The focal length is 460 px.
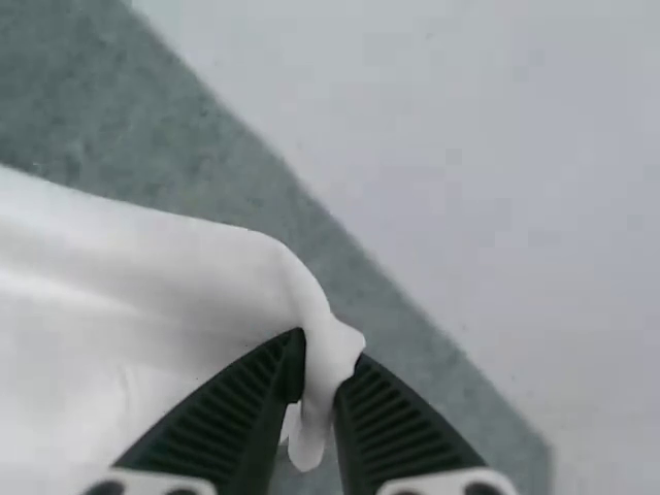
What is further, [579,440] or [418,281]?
[579,440]

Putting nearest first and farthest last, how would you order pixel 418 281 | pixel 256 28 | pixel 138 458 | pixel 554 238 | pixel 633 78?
pixel 138 458 < pixel 633 78 < pixel 256 28 < pixel 554 238 < pixel 418 281

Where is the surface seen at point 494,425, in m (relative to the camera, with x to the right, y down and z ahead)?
(0.135, 0.155, 0.408)

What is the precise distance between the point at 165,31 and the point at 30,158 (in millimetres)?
103

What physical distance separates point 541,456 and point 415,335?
212 mm

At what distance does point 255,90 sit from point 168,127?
54 mm

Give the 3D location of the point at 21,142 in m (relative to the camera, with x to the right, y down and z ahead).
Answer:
(-0.125, -0.041, 0.182)

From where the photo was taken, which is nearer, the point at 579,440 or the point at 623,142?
the point at 623,142

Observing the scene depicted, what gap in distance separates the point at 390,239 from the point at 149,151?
0.166 meters

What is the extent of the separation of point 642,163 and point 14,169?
28.1 cm

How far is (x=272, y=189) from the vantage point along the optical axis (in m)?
0.276

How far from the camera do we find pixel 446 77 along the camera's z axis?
22.7cm

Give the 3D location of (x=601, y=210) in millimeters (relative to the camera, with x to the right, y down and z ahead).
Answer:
(145, -21, 258)

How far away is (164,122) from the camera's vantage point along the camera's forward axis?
23.2 cm

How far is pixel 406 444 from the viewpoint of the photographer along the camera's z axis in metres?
0.086

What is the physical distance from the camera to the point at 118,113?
215mm

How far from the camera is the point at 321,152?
0.280 meters

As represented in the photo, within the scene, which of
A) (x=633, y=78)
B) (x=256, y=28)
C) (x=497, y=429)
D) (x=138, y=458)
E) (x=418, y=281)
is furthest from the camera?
(x=497, y=429)

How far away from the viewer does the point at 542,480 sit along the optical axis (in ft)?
1.415

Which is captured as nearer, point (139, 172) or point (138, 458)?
point (138, 458)

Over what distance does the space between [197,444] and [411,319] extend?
28.2 centimetres

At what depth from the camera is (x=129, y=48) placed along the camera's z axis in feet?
0.746

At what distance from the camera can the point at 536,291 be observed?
0.321 metres
